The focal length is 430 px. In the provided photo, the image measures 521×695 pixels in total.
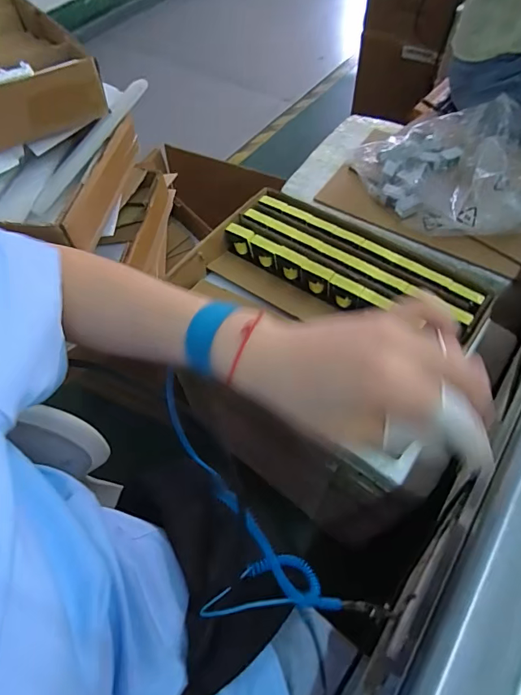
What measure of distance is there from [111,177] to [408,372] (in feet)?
1.56

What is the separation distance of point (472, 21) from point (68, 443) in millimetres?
1070

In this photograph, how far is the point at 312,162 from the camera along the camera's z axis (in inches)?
30.83

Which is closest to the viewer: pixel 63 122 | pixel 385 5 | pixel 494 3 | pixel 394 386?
pixel 394 386

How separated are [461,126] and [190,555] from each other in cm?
82.2

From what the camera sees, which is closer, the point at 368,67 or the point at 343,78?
the point at 368,67

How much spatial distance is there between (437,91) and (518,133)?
337 mm

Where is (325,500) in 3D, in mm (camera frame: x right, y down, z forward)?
(111, 260, 732)

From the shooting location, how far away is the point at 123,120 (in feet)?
1.79

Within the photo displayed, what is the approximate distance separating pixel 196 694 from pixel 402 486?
0.29m

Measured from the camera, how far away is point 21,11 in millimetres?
581

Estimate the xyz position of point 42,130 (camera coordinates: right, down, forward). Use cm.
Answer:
(-25.7, -25.7, 50.0)

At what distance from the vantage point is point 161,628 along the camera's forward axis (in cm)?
30.4

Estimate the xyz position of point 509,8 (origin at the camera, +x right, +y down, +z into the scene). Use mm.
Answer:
(467, -635, 784)

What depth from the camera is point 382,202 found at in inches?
27.73

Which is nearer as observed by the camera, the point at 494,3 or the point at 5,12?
the point at 5,12

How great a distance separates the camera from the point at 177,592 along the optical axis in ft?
1.09

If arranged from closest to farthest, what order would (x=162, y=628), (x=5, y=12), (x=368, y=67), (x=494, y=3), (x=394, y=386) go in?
1. (x=394, y=386)
2. (x=162, y=628)
3. (x=5, y=12)
4. (x=494, y=3)
5. (x=368, y=67)

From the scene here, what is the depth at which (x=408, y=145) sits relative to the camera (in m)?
0.73

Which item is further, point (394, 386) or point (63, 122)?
point (63, 122)

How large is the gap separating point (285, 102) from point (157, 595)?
2.17m

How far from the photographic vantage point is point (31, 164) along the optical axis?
0.55 metres

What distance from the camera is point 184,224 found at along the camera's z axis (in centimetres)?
87.0
